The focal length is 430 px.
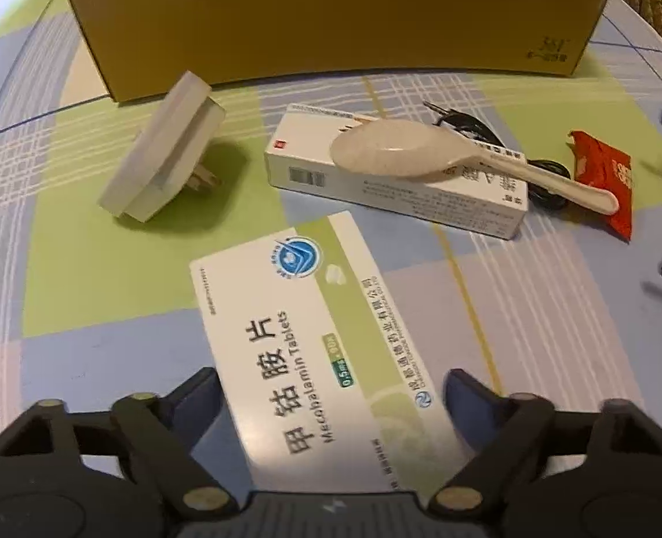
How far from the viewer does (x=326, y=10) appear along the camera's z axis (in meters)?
0.207

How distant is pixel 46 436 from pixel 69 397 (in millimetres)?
102

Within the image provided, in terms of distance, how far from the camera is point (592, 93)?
0.266 metres

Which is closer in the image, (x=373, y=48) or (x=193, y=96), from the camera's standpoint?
(x=193, y=96)

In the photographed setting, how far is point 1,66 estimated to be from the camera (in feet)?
0.925

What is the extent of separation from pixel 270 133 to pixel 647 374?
0.238m

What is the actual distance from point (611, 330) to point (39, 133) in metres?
0.364

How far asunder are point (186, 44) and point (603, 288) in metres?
0.261

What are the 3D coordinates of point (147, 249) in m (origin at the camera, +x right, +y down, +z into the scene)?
(-0.088, -0.009, 0.195)

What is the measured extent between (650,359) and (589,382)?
4.3 centimetres

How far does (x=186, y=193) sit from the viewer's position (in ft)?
0.686

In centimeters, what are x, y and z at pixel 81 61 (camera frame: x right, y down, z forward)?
(-19.7, -16.4, 27.1)

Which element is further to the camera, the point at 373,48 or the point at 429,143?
the point at 373,48

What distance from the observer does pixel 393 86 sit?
0.253 meters

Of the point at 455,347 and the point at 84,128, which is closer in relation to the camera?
the point at 455,347

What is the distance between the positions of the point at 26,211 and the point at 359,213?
0.193m

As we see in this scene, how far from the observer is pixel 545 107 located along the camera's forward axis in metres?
0.251

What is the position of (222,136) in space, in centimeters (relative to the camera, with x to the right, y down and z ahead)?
(-6.1, -7.4, 22.8)

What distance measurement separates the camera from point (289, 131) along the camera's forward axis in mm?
197

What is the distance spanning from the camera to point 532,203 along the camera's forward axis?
0.686ft

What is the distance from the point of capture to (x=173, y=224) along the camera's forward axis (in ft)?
0.660
